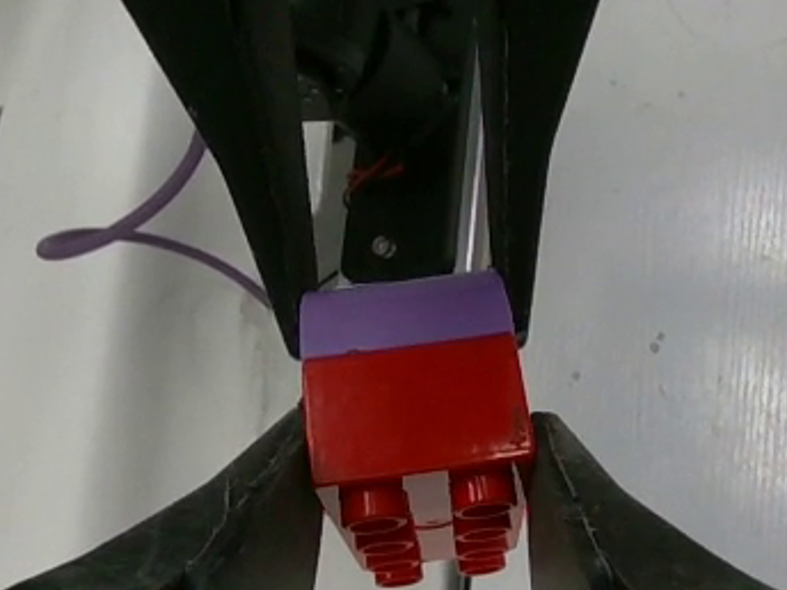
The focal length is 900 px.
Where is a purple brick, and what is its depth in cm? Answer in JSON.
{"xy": [442, 309], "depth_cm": 13.3}
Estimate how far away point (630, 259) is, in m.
0.41
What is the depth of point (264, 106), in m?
0.13
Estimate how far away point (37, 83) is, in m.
0.76
